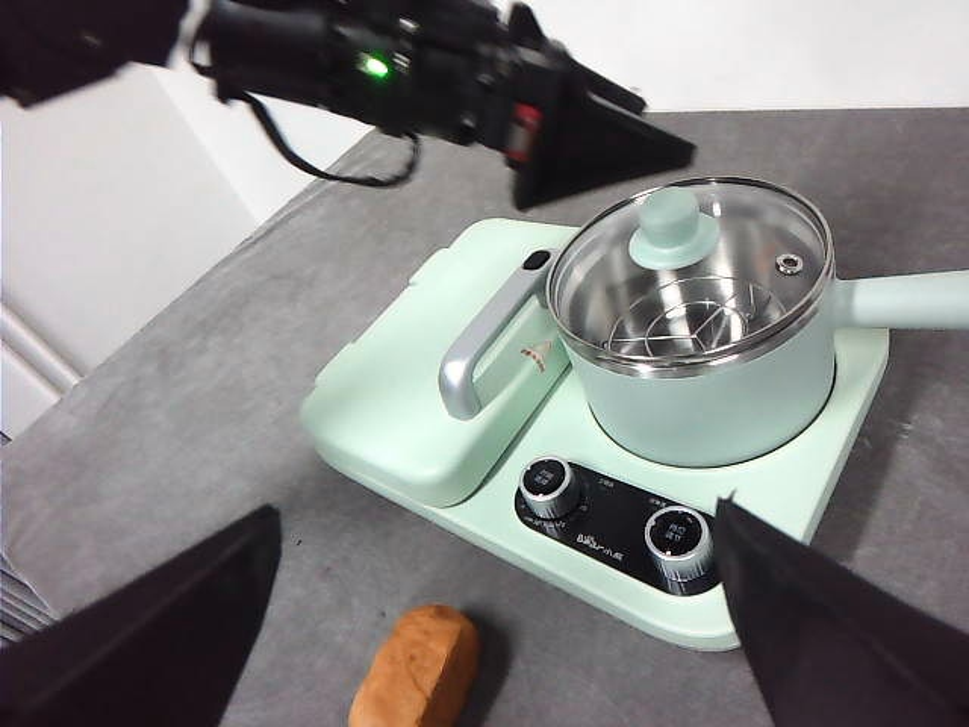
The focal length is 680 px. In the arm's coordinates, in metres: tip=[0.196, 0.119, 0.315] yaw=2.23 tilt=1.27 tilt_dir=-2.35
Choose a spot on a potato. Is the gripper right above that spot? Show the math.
Potato: at (418, 668)
Spot straight below the gripper: below the image
Error right in the image ≈ -0.141 m
Error up in the image ≈ 0.110 m
Image right, in the arm's axes = (cos(yaw), sin(yaw)) = (cos(2.23), sin(2.23)) = (-0.612, 0.790)
Image up, in the arm's axes = (-sin(yaw), cos(yaw)) = (-0.790, -0.612)
Move = error right × image right + error up × image up = -0.141 × (-0.612, 0.790) + 0.110 × (-0.790, -0.612) = (-0.001, -0.179) m
Goal = tip + move = (0.196, 0.119) + (-0.001, -0.179) = (0.195, -0.060) m
Distance to move = √((-0.001)² + (-0.179)²) = 0.179 m
Lined up (within 0.02 m)? 0.179 ≥ 0.02, so no
